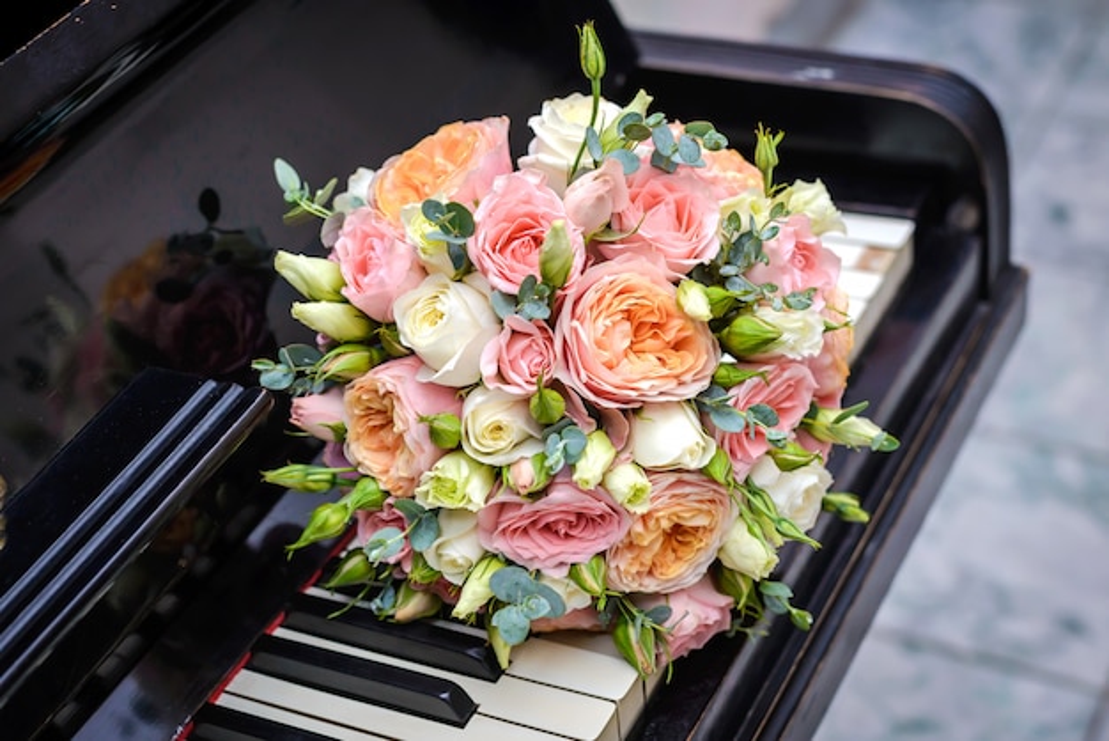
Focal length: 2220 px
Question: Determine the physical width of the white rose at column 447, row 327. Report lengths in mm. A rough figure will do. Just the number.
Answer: 44

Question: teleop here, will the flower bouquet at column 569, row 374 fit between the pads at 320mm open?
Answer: yes

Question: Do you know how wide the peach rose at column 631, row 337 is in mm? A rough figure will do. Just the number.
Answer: 64

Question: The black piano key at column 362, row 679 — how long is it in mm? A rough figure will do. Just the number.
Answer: 91

